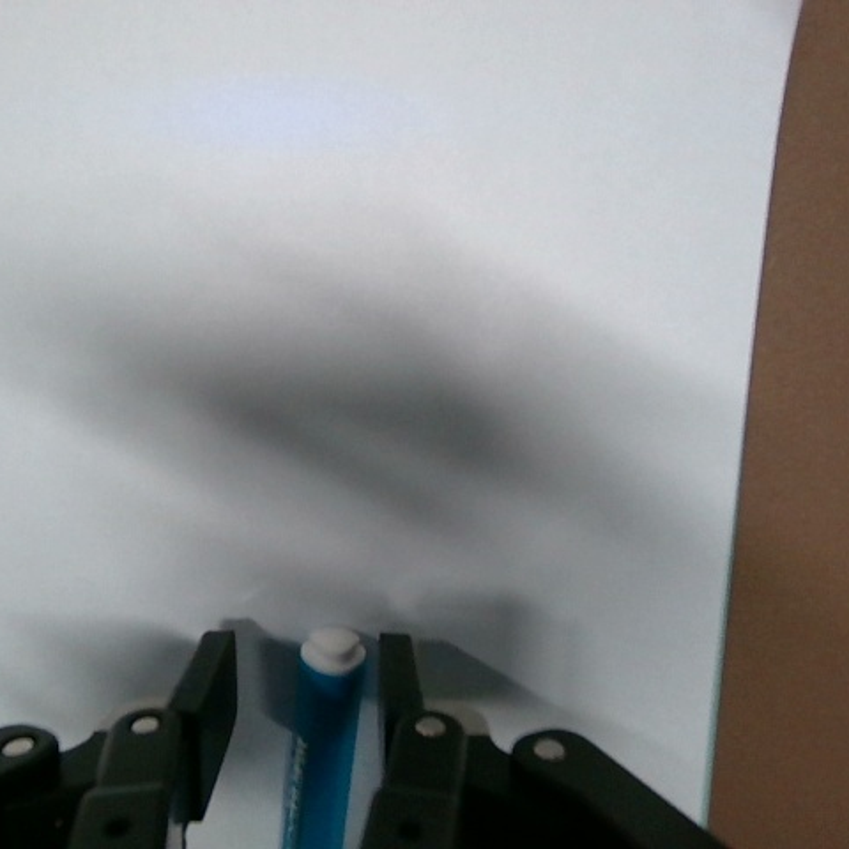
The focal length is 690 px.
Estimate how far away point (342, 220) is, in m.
0.15
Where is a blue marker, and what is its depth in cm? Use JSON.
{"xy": [329, 667], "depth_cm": 15.7}
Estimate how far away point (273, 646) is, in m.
0.17
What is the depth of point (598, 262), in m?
0.15
